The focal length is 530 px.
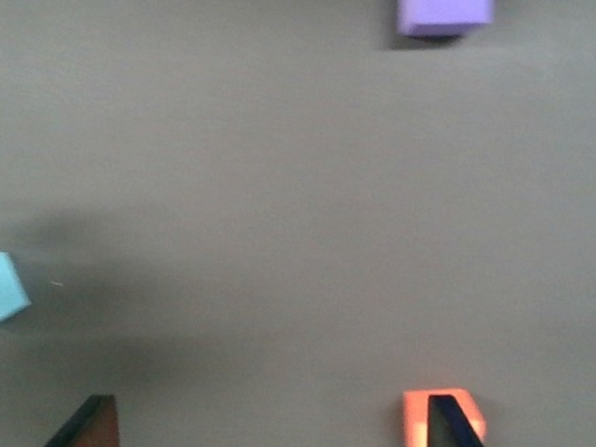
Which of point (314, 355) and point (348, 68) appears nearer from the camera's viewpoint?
point (348, 68)

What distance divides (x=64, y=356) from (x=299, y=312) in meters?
0.255

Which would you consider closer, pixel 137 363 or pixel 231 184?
pixel 231 184

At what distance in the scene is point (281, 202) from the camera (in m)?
0.519

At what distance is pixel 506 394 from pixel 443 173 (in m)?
0.242

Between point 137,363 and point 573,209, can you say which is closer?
point 573,209

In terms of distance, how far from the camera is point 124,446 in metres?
0.573

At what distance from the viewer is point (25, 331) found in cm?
55.3

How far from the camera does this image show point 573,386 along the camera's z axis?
1.781ft

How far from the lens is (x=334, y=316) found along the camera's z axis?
53.8cm

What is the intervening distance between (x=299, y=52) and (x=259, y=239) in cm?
18.3

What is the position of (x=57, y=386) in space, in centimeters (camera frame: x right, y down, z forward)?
(-25.8, 17.5, 56.3)

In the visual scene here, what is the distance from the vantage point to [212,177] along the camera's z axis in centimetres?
51.7

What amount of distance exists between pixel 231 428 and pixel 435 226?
0.996ft

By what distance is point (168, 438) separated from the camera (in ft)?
1.868

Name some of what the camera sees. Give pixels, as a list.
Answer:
- orange block [418,429]

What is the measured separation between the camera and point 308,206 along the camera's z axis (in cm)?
51.9

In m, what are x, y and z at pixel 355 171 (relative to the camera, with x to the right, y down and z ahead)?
(0.055, -0.051, 0.511)
